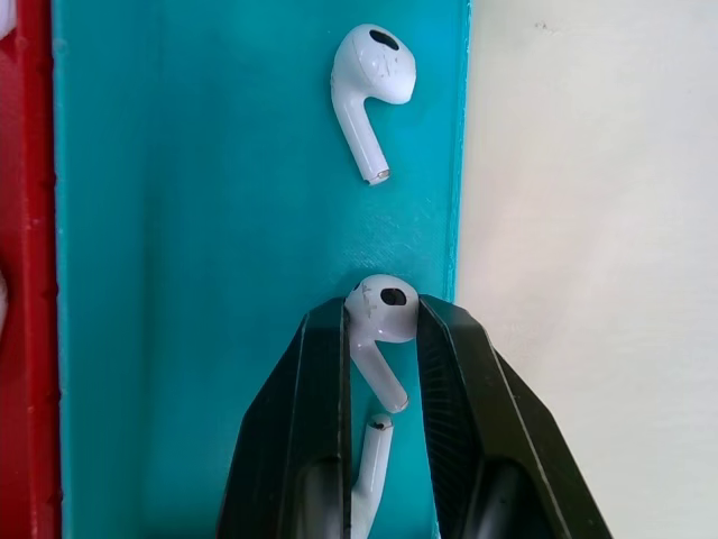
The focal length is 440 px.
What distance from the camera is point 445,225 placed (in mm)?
116

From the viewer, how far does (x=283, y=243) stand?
0.357 feet

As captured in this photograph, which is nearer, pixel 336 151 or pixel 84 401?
pixel 84 401

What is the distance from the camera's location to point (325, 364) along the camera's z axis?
68mm

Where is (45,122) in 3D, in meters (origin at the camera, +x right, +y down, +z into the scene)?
(-0.050, -0.024, 0.072)

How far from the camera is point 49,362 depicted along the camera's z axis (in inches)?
2.98

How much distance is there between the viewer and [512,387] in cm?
6.7

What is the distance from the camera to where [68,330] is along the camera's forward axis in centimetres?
7.7

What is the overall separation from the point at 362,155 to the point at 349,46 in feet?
0.077

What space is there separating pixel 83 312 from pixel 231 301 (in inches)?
1.33

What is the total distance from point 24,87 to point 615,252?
14.6cm

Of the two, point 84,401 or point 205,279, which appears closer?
point 84,401

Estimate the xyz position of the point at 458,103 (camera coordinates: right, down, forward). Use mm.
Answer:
(27, -42, 112)

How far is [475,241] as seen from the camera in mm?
122

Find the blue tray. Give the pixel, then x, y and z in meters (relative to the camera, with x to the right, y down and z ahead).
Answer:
(202, 225), at (-0.037, -0.011, 0.109)

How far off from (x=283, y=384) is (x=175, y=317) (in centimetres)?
5.3

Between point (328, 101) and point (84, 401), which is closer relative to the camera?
point (84, 401)

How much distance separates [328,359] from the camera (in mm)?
69

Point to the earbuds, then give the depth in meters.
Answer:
(379,316), 0.094 meters
